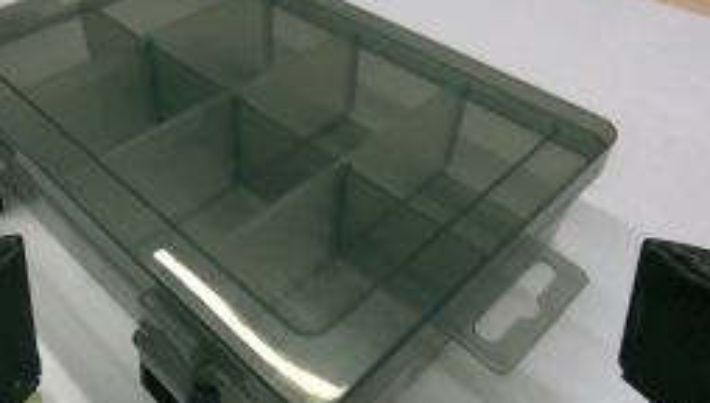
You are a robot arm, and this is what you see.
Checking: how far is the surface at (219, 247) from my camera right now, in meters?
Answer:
0.148 m
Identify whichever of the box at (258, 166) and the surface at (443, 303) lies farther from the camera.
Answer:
the box at (258, 166)
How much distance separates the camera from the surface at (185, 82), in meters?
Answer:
0.211 m
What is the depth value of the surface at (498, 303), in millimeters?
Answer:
164 mm
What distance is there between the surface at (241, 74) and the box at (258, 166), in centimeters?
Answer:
7.3 cm
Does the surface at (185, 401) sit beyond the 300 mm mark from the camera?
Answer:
no
